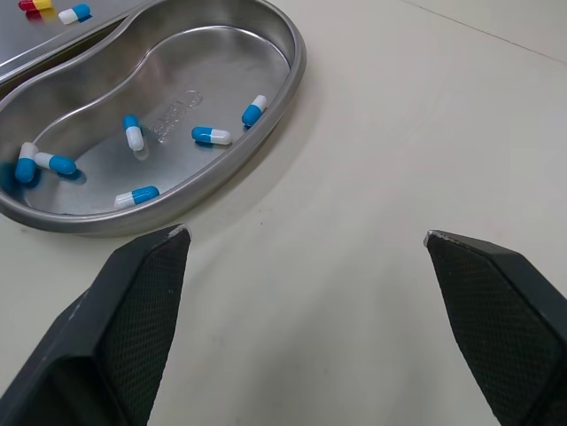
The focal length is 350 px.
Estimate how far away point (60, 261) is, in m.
0.14
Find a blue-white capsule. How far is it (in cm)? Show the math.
Position in the image: (62, 164)
Opposite edges: (35, 157), (76, 169)
Apparent size = sqrt((76 - 35)^2 + (169 - 157)^2) = 43 px
Real size ≈ 2.2 cm
Distance = focal length * real size / apparent size = 350 * 2.2 / 43 = 17.9 cm
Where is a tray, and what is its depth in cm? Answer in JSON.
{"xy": [183, 66], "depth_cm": 21.0}
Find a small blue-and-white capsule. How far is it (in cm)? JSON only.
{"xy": [252, 111], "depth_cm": 18.0}
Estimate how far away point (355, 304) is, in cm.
13.1
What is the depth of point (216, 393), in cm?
11.6
